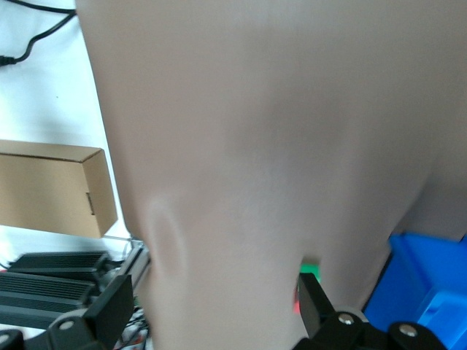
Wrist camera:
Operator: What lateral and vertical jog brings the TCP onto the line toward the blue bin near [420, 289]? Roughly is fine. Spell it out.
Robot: Right by twenty-eight centimetres; down by thirteen centimetres.
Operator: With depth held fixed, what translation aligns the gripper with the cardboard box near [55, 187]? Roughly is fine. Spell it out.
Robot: Left by twenty-nine centimetres; up by zero centimetres.
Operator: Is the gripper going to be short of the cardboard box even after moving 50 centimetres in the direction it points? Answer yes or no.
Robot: No.
